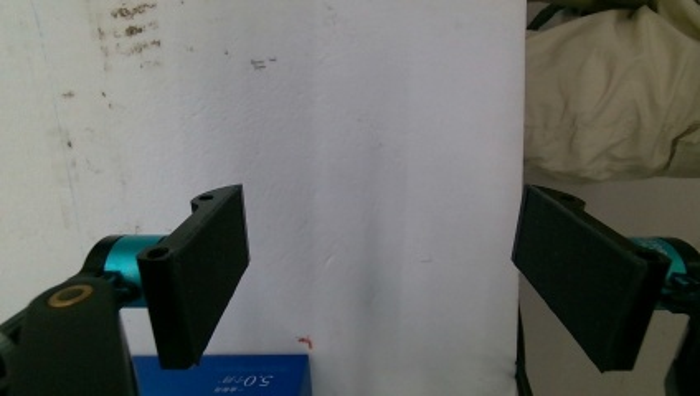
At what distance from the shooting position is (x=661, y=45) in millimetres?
317

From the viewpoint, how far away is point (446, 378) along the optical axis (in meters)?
0.250

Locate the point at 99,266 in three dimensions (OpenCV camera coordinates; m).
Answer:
(-0.053, 0.015, 0.076)

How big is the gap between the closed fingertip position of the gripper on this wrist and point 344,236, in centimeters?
12.5

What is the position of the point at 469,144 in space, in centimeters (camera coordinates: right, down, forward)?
(7.5, -3.4, 22.4)

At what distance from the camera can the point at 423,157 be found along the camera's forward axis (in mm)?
226

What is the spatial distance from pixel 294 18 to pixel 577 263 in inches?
7.97

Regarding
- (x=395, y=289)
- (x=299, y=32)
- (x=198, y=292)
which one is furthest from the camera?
(x=395, y=289)

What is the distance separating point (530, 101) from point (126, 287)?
1.146ft

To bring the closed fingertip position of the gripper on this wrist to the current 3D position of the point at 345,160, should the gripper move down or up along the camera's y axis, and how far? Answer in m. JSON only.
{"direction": "up", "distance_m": 0.031}

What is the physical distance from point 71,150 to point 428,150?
0.769 feet

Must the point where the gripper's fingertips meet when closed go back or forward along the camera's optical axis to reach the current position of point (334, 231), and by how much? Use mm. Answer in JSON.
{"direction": "forward", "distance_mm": 123}

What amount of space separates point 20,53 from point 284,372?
0.265m

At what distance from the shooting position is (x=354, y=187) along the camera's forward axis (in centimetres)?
23.1

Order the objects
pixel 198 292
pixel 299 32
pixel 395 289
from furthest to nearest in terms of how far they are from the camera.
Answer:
pixel 395 289 > pixel 299 32 > pixel 198 292

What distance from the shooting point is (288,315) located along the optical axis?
0.248m

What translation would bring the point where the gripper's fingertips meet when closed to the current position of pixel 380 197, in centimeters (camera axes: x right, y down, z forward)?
(1.0, -0.8, 11.8)

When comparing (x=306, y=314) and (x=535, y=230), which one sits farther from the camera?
(x=306, y=314)

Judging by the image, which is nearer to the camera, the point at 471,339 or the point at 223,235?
the point at 223,235

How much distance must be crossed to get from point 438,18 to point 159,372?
0.950 ft

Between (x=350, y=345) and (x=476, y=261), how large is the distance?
0.103 m

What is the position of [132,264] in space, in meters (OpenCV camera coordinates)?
(-0.046, 0.014, 0.076)

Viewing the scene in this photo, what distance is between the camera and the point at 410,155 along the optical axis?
22.7 centimetres

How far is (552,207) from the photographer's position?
0.090m

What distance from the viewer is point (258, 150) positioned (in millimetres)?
230

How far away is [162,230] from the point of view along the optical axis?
24.2 cm

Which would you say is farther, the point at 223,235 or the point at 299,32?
the point at 299,32
